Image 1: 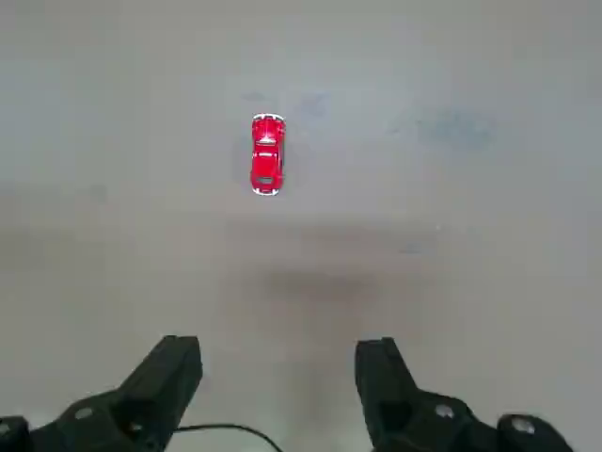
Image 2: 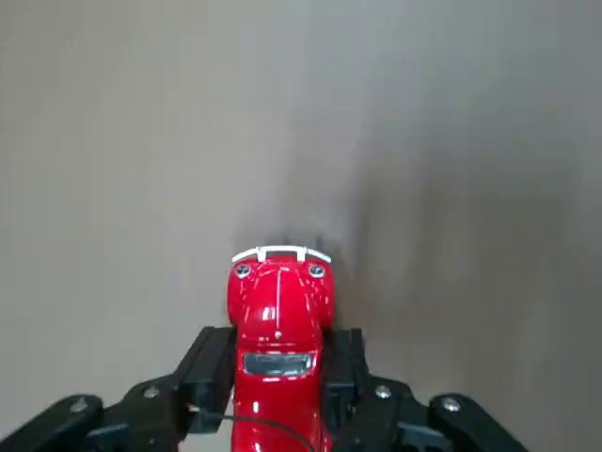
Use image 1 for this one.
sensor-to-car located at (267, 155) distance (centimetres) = 51
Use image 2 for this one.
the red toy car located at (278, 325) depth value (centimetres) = 13
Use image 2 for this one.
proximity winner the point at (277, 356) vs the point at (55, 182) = point at (277, 356)
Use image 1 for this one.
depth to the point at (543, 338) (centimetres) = 58
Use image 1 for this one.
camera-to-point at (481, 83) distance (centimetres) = 51
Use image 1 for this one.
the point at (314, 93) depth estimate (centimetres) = 52
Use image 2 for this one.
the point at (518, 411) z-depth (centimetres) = 16
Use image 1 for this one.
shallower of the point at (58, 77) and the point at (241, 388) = point at (58, 77)
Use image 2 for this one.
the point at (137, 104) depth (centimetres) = 20
